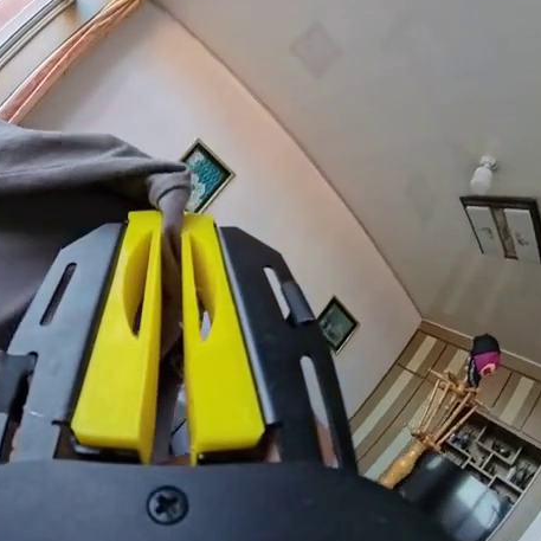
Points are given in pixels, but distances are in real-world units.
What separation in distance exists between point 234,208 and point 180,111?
3.087 feet

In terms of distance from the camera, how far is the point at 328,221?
3.273 metres

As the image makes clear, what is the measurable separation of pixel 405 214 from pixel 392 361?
6.567ft

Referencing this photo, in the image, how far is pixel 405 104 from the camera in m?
1.856

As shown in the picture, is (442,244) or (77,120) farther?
(442,244)

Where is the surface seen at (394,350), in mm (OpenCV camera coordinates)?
(1545, 956, 3963)

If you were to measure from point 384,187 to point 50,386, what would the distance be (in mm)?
2908

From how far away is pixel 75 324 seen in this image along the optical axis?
2.75 inches

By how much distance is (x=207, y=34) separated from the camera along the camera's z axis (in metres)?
2.314

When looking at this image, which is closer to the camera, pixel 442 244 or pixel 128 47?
pixel 128 47

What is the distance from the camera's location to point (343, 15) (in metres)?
1.548

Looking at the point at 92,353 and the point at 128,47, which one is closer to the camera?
the point at 92,353

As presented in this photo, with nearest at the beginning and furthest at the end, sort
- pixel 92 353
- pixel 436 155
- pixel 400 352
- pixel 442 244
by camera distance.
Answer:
1. pixel 92 353
2. pixel 436 155
3. pixel 442 244
4. pixel 400 352

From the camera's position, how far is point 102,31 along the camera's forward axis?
6.112 feet

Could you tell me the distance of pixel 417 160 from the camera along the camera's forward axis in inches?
86.31

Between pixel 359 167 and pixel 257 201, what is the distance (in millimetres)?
920

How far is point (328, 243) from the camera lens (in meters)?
3.301

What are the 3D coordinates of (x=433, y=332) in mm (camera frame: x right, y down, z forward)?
(2018, 730, 3886)

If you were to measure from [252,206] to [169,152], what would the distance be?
0.858 m

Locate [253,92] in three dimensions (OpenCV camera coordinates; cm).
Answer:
(-8.0, -155.1, 270.4)

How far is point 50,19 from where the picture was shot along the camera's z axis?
163.7 centimetres

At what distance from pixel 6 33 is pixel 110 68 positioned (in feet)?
2.884

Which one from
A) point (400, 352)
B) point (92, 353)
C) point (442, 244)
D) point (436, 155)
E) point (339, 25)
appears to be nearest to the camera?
point (92, 353)
